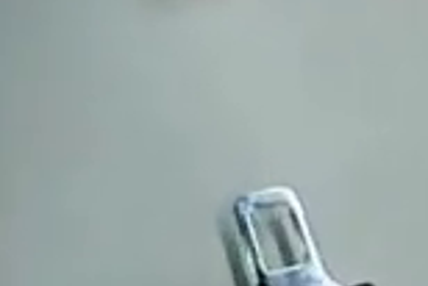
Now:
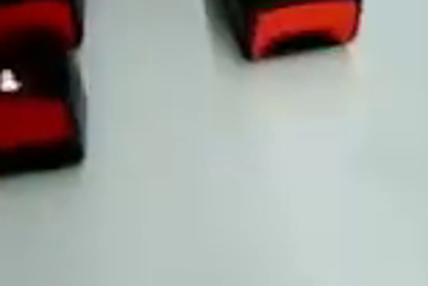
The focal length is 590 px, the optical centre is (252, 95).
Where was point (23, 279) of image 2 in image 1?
[261, 129]
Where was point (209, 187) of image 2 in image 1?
[378, 48]
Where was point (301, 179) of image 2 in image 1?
out of view
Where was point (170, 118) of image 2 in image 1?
[329, 5]
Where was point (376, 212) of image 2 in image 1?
out of view
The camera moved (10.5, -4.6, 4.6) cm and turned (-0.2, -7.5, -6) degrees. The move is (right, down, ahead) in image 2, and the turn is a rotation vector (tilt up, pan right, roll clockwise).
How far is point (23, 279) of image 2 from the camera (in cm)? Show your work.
Same point in image 1: (261, 129)
Lens distortion: too large to triangulate
Depth by eye ≈ 17.4 cm
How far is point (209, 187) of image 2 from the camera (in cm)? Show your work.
Same point in image 1: (378, 48)
Lens distortion: small
Corrected for the turn = (378, 48) rotated by (0.2, 7.5, 6) degrees = (466, 62)
Shift in x = 466 - 209 = 257 px
Pixels from centre = 466 - 252 = 214 px
Depth = (focal length × move right - pixels from centre × move ahead) / shift = (590 × 10.5 - 214 × 4.6) / 257 = (6195 - 984.4) / 257 = 5210.6 / 257 = 20.3 cm
